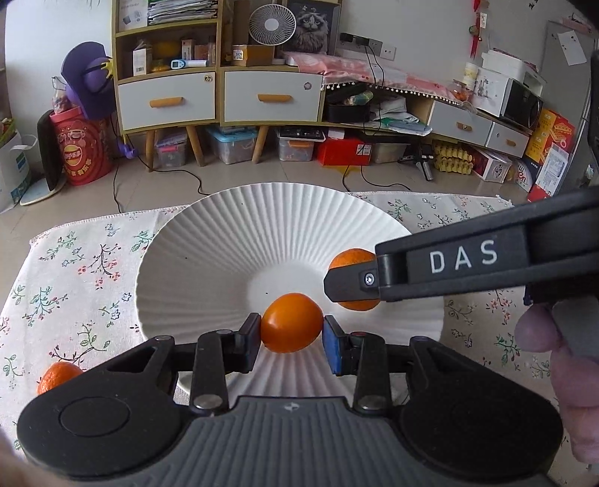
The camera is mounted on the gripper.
### The spot at (319, 295) — depth? Tell me briefly.
Approximately 21.1 cm.

### How far does the spot at (309, 302) sit from the spot at (414, 178)? Tell me briefly.
My estimate is 122.9 cm.

### How far back from the lens is the spot at (414, 178)? Tell me briefly.
It's 117.0 cm away.

### Which one is farther, camera-wise: the spot at (71, 346) or the spot at (129, 146)? Tell me briefly.
That's the spot at (129, 146).

### Work out how far the spot at (152, 288) is from the camera's viewpoint. Tell me briefly.
Looks like 16.1 cm.

### How far away from the viewer does the spot at (309, 302) sit? Tell me briefly.
Approximately 14.5 cm.

### How far away from the viewer does the spot at (208, 340) sit? Tell me briefly.
Roughly 9.5 cm.

